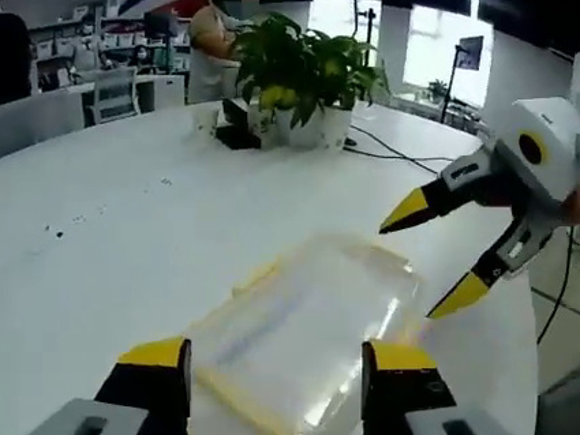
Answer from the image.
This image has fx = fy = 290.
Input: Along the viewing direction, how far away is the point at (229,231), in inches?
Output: 14.4in
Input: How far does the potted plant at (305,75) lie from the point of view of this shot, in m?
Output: 0.577m
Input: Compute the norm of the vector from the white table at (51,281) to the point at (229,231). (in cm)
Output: 23.6cm
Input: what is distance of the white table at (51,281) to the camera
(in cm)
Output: 23.3cm
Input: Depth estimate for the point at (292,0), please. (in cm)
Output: 530.3cm
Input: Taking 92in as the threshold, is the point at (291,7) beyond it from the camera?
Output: yes
